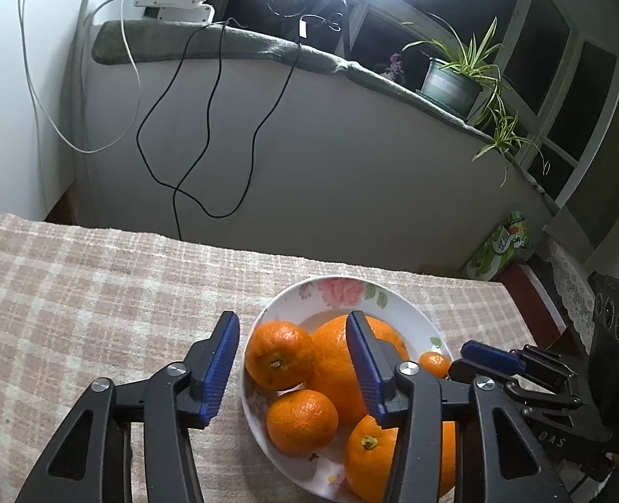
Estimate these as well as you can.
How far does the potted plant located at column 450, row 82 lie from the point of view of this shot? 46.3 cm
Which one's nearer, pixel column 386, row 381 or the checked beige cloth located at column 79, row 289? Pixel column 386, row 381
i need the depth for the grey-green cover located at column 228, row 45 30.5 cm
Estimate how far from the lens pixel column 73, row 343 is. 12.5 cm
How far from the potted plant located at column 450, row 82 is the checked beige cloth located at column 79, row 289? 72.6 cm
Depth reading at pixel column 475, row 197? 64.3 cm
